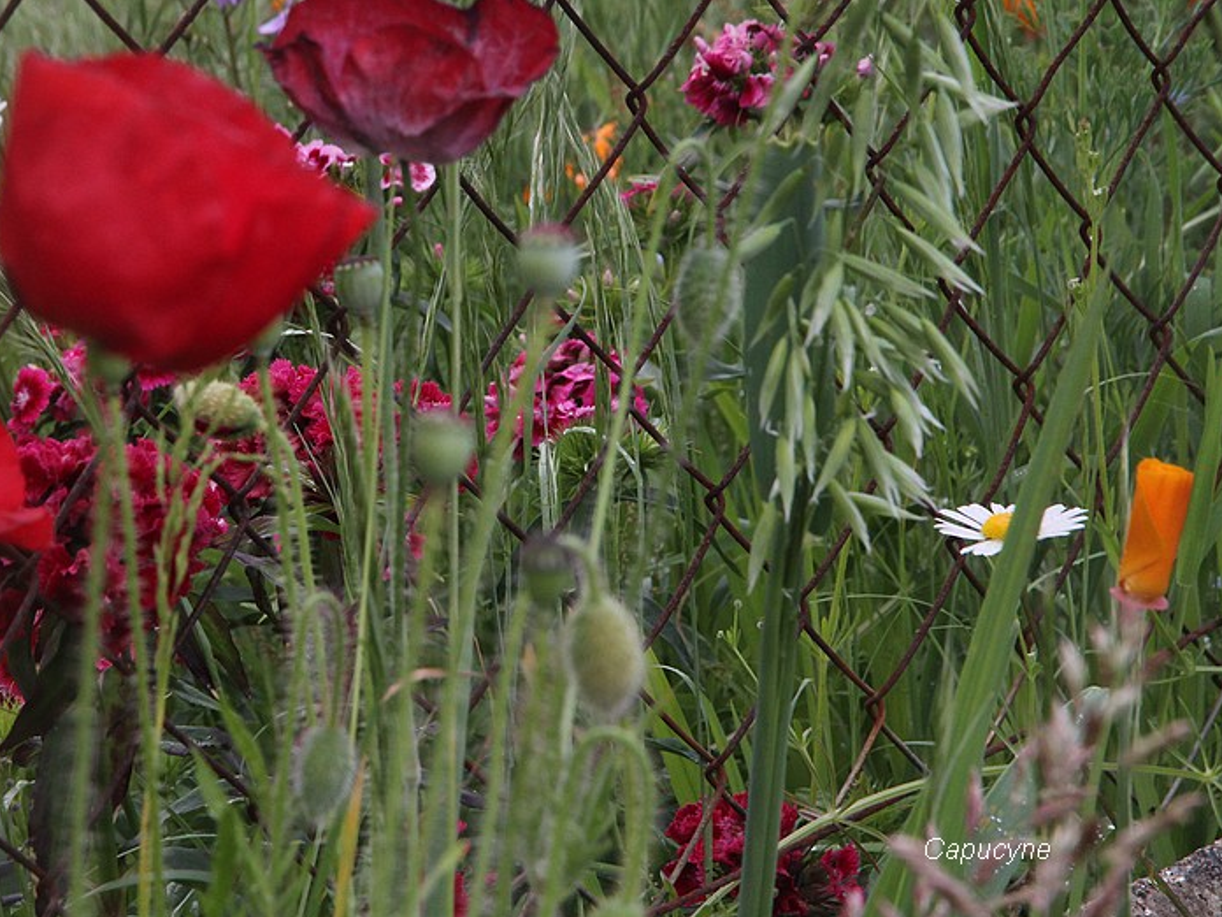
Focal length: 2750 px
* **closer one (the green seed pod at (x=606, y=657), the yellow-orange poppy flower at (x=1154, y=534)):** green seed pod
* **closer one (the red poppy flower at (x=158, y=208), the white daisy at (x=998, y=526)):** red poppy flower
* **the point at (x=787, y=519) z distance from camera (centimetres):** 60
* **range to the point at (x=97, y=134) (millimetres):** 464
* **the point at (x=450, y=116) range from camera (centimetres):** 54
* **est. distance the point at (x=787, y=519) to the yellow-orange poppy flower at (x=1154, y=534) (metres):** 0.16
